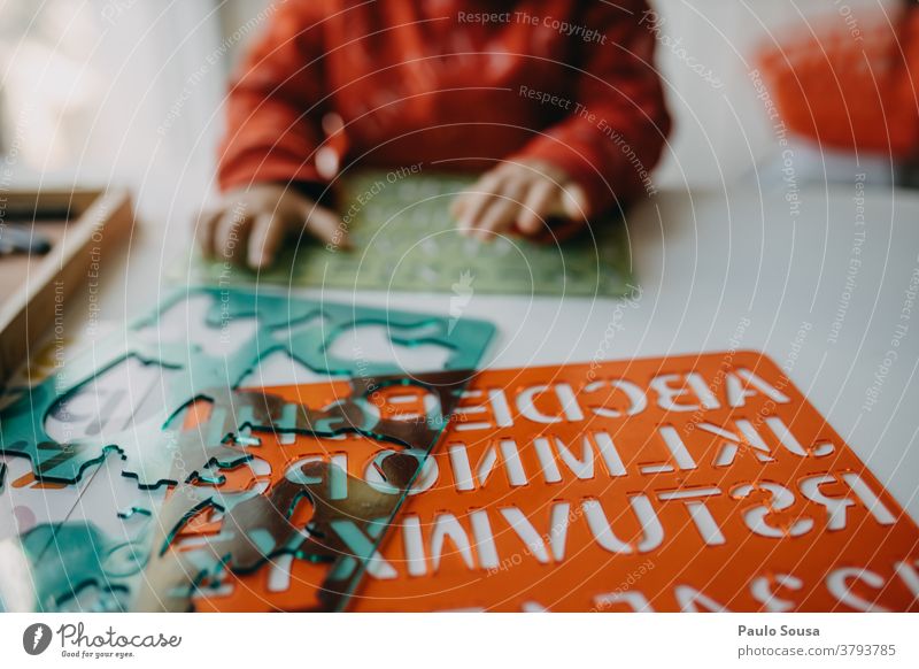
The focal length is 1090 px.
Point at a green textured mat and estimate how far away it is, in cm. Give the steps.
Location: (433, 251)
Endpoints: (175, 268), (626, 258)
Apparent span = sqrt((626 - 175)^2 + (268 - 258)^2) = 451 px
Actual span ≈ 25.0 cm
Distance from the camera = focal length * actual span / apparent span = 1090 * 25.0 / 451 = 60.4 cm
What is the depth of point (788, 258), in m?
0.618
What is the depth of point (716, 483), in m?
0.466
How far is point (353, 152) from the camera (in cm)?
73.8
